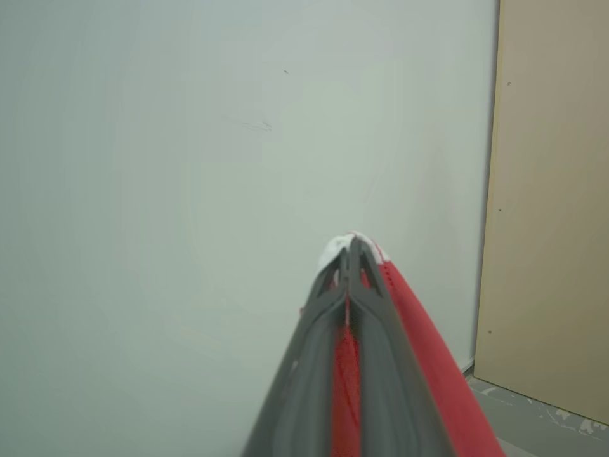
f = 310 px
Question: Please tell me the depth of the point at (77,176) as seen from the camera. (in cm)
Answer: Maybe 42 centimeters.

Question: Tell me the distance from the viewpoint to the point at (127,54). (in cm)
Answer: I'd estimate 44 centimeters.

Question: checking depth order, the point at (424,259) or the point at (275,355) nearer the camera?
Answer: The point at (275,355) sits closer.

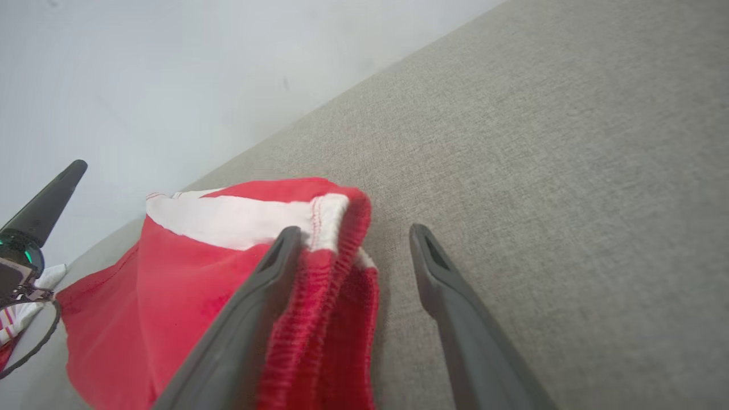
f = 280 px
Question: Please tell me the depth of the point at (210,66) as seen from the camera. (in cm)
Answer: Maybe 41 centimeters.

Question: Tell me the distance from the viewpoint to the point at (111,52). (in cm)
Answer: I'd estimate 39 centimeters.

Question: checking depth order, the point at (543,270) or the point at (421,42) nearer the camera?
Answer: The point at (543,270) sits closer.

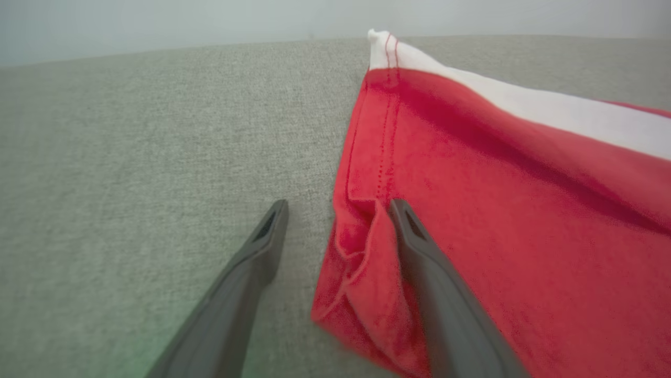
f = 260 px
Question: Please tell me the depth of the point at (364,51) as seen from the camera. (in cm)
Answer: Maybe 18 centimeters.

Question: Tell me the distance from the viewpoint to the point at (584,50). (in cm)
Answer: I'd estimate 20 centimeters.

Question: checking depth order, the point at (387,101) or the point at (615,91) nearer the camera?
Answer: The point at (387,101) sits closer.

